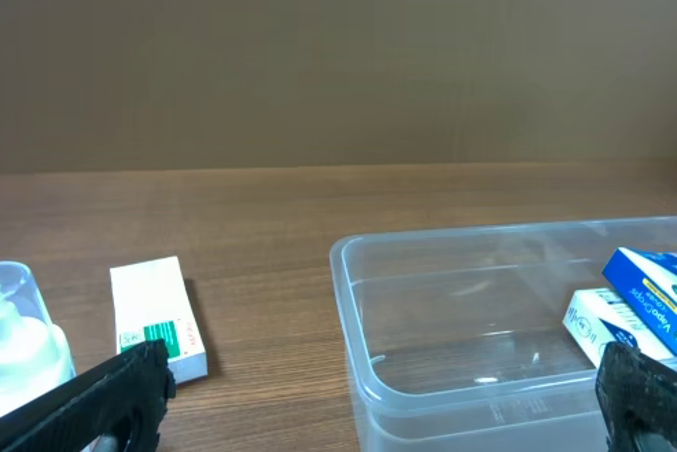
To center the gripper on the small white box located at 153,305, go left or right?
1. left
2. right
1.
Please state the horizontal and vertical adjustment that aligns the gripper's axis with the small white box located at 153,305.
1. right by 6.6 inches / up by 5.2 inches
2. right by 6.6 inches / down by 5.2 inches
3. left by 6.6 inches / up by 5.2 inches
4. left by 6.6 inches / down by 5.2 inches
4.
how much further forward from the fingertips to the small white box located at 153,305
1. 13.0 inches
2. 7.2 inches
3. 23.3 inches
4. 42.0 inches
2.
